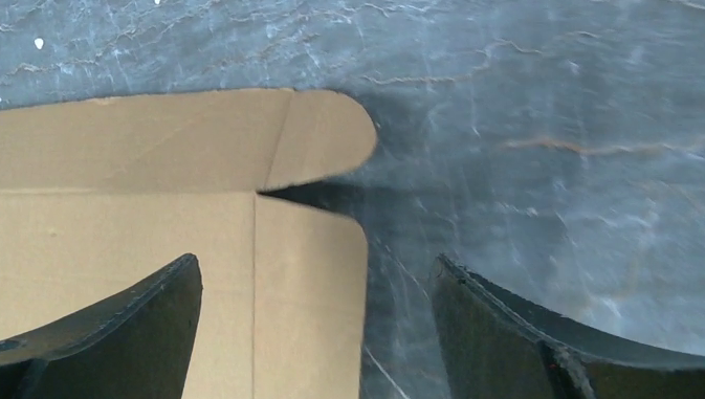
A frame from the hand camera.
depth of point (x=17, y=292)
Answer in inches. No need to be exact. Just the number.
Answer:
10
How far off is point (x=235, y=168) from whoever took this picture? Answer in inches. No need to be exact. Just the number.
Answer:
9
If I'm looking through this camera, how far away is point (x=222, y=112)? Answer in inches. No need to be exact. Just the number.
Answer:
9
